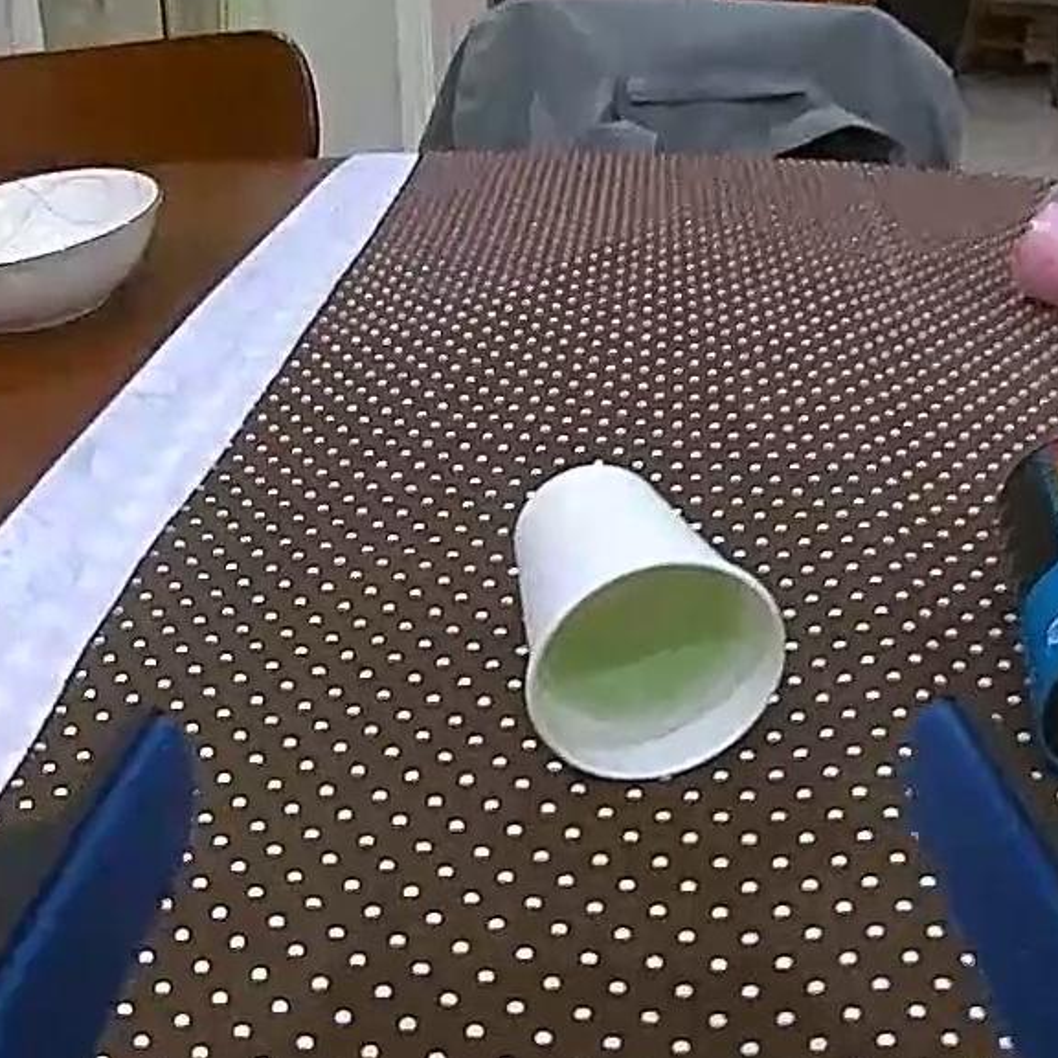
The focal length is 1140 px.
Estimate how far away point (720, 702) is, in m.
0.32
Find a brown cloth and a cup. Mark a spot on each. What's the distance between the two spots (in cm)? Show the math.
Brown cloth: at (539, 1029), depth: about 24.2 cm
Cup: at (649, 643), depth: about 31.8 cm
Offset in the image plane: about 8.7 cm
Depth offset = 31.8 - 24.2 = 7.6 cm
Straight-line distance = sqrt(offset in the image plane^2 + depth offset^2) = sqrt(8.7^2 + 7.6^2) = 11.6 cm
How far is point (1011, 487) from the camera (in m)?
0.37
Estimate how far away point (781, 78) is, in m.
1.03
